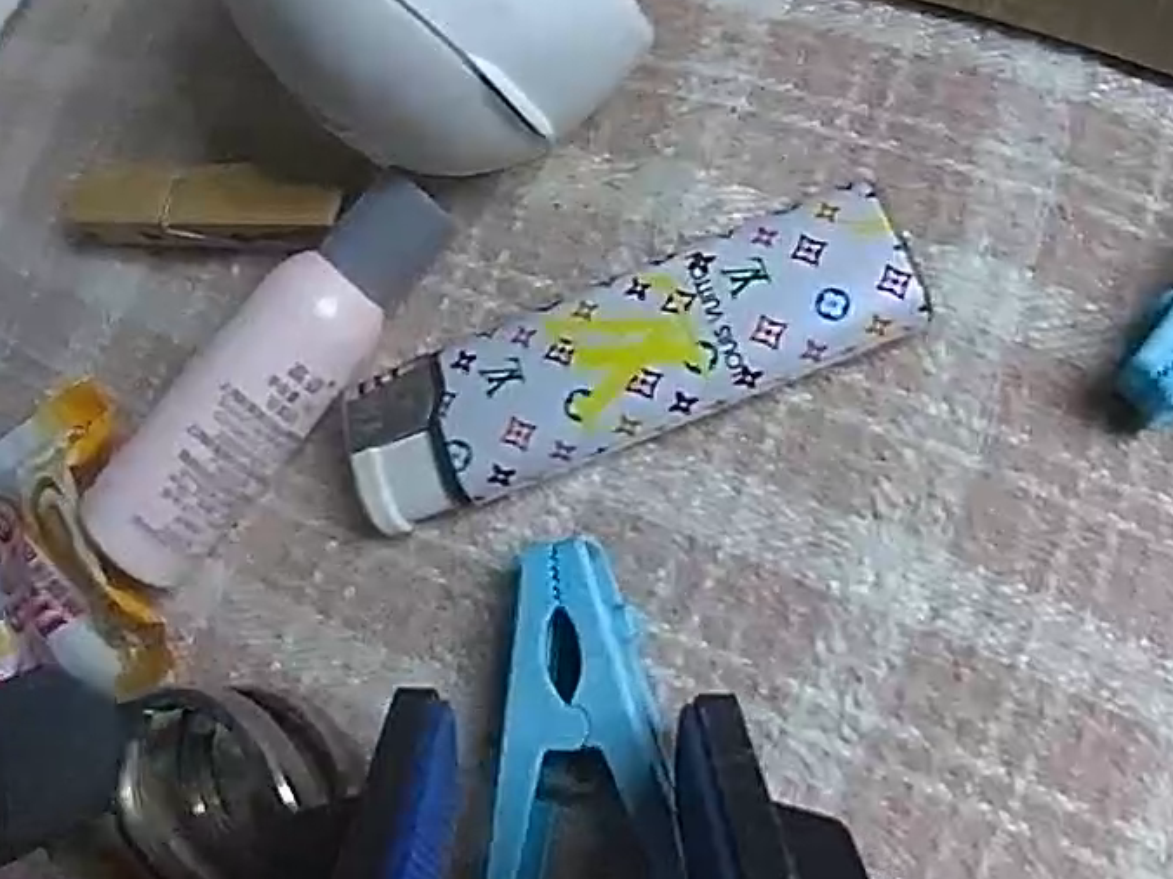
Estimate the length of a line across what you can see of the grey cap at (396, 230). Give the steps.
Actual size ≈ 1.6 cm
Edge pixels: (350, 280), (428, 196)
Size in pixels = √((428 − 350)² + (280 − 196)²) = 115 px
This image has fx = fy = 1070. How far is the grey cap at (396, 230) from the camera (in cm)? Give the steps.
Depth = focal length × actual size ÷ size in pixels = 1070 × 1.6 ÷ 115 = 14.9 cm
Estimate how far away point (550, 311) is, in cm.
14.2
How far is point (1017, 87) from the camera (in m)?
0.140
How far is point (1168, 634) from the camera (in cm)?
11.6
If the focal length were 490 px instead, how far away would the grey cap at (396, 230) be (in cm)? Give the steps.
Depth = focal length × actual size ÷ size in pixels = 490 × 1.6 ÷ 115 = 6.8 cm
